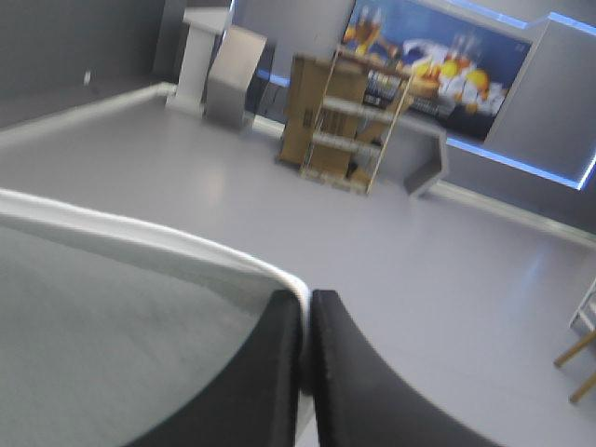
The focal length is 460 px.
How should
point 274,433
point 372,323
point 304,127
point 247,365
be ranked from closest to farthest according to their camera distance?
1. point 274,433
2. point 247,365
3. point 372,323
4. point 304,127

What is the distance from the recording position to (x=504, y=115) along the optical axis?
15.914 feet

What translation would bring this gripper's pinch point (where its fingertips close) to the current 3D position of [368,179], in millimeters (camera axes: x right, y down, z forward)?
(699, -254, 4398)

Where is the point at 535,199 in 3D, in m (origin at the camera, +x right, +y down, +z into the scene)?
(2.587, -0.022, 5.043)

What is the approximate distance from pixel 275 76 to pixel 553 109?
114.92 inches

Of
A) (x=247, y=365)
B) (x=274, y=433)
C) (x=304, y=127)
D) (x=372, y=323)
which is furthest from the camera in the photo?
(x=304, y=127)

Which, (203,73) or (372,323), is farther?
(203,73)

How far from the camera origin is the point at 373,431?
0.062m

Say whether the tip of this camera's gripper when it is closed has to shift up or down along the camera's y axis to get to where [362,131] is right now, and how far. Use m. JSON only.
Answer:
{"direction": "up", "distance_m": 0.703}

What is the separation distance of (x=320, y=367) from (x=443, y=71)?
5114 millimetres

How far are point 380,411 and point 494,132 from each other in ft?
17.471

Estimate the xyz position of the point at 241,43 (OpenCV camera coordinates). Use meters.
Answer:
(-0.542, -1.551, 4.518)

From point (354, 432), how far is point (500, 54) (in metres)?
5.261

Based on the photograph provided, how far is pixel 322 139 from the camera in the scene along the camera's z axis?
4374 millimetres

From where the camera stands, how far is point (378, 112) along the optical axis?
429.4cm

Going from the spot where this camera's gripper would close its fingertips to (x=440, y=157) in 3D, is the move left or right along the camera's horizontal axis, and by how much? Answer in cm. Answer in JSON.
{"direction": "right", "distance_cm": 144.3}

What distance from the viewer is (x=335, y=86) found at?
13.941 feet

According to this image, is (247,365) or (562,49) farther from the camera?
(562,49)

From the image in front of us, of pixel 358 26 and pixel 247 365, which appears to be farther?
pixel 358 26

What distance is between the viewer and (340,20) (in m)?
4.781

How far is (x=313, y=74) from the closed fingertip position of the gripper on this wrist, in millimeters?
4314

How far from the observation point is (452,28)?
464.6 cm

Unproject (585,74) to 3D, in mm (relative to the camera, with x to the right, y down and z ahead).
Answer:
(2874, -1266, 4629)

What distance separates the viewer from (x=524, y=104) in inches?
188.71

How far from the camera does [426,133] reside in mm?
4737

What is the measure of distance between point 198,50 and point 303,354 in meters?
5.002

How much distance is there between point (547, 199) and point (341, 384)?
18.506 ft
